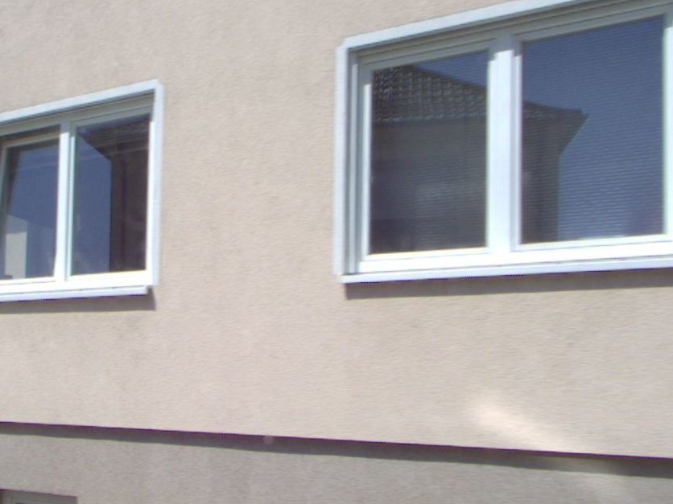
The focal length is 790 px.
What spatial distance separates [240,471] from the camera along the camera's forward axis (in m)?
4.84

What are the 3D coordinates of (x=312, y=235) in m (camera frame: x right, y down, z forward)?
(-0.15, -0.10, 4.88)

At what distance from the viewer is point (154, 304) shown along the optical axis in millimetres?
5252

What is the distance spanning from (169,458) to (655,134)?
133 inches

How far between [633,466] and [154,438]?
2.87m

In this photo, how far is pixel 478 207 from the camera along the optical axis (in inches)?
193

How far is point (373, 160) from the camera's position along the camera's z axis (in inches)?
194

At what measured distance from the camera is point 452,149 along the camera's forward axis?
16.6 ft

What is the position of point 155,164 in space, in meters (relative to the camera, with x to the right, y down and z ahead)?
(-1.25, -0.58, 5.42)

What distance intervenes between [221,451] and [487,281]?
192cm

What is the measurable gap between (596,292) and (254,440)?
211 cm

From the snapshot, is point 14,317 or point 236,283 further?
point 14,317

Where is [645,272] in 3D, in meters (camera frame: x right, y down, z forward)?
(1.48, 0.11, 4.14)

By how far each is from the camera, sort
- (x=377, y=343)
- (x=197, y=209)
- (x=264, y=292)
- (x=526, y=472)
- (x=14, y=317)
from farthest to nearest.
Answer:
(x=14, y=317) → (x=197, y=209) → (x=264, y=292) → (x=377, y=343) → (x=526, y=472)

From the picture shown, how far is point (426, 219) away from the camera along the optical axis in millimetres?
5002

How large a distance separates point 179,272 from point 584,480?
2.73m

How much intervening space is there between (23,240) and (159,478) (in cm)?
534

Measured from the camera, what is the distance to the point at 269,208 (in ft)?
16.5

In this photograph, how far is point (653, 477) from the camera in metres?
4.04

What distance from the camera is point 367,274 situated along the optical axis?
482 cm

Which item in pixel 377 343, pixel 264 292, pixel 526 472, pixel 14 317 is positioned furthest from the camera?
pixel 14 317

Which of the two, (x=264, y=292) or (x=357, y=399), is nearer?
(x=357, y=399)

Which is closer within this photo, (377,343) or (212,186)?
(377,343)
